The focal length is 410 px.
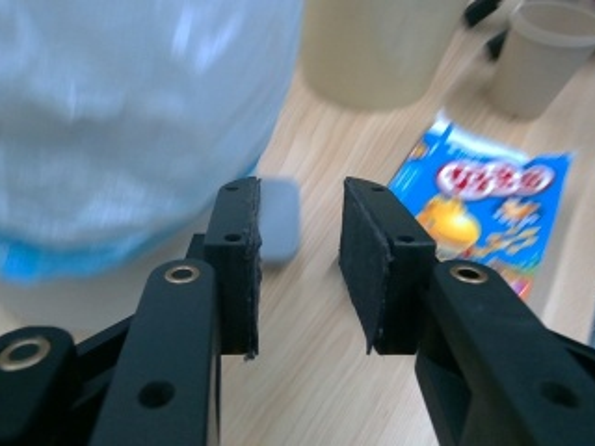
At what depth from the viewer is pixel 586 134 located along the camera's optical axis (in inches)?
15.09

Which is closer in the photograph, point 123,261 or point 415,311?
point 415,311

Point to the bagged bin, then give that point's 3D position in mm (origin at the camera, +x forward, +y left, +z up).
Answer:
[84, 121], at (95, 52, 25)

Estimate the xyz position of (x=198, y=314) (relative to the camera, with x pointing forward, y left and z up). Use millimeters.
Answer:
(65, 16, -15)

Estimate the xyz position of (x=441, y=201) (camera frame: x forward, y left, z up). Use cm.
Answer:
(29.9, -10.4, 1.6)

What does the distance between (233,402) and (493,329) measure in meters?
0.203

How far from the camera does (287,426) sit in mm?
227

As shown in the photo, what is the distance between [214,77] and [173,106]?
13mm

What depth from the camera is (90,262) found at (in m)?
0.126

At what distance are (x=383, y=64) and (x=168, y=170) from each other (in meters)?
0.287

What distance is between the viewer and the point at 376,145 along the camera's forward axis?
0.365 metres

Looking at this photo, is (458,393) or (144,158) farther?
(144,158)

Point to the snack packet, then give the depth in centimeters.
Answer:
[486,209], 29.1 centimeters

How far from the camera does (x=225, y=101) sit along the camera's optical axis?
10.8 centimetres

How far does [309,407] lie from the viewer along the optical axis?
0.767ft

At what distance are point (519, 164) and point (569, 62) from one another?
0.097 m

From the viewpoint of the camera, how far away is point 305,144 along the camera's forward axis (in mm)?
365

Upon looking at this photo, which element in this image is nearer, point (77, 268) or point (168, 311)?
point (168, 311)

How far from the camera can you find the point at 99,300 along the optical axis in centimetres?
20.5
